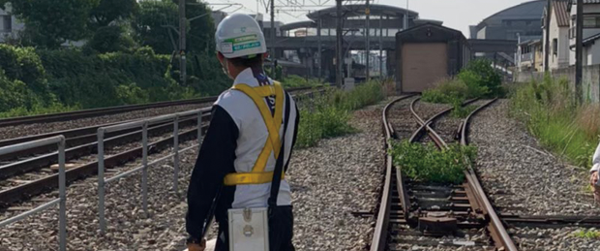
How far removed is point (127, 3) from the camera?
5491 centimetres

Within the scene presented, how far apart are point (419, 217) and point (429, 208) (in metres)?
1.06

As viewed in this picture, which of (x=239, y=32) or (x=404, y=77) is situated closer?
(x=239, y=32)

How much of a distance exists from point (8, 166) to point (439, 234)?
5358mm

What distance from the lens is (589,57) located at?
45873 mm

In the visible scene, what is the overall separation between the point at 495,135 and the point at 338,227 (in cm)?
1158

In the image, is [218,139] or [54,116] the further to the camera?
[54,116]

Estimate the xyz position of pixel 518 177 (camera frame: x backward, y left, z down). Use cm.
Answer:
(-1210, -321, 77)

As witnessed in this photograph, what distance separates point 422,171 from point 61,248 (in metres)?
6.01

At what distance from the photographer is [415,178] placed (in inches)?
463

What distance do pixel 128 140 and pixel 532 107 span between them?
1126 centimetres

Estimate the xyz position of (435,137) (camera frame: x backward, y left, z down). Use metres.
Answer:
(-17.16, -2.83, 0.24)

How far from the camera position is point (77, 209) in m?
9.20

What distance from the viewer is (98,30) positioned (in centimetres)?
5066

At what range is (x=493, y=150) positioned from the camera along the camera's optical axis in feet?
52.2

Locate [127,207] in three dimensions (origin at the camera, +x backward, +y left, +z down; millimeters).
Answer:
(-9662, 2003, 954)

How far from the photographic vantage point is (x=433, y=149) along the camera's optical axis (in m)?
13.3

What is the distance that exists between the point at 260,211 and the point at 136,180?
8142 mm

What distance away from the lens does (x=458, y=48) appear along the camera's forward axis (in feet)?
151

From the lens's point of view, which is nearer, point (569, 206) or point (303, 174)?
point (569, 206)

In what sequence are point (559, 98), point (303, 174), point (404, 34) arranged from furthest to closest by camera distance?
1. point (404, 34)
2. point (559, 98)
3. point (303, 174)

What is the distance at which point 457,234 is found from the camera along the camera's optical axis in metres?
8.09

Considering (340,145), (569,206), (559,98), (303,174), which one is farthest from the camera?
(559,98)
